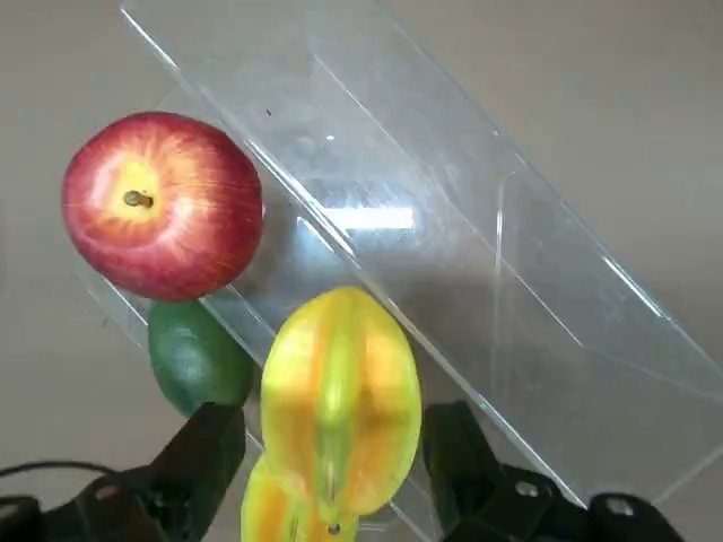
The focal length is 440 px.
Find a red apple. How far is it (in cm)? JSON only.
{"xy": [162, 192], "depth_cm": 16.5}
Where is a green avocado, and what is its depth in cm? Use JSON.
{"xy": [199, 364], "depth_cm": 24.9}
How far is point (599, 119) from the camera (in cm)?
30.3
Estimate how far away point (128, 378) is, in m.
0.34
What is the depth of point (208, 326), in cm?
25.4
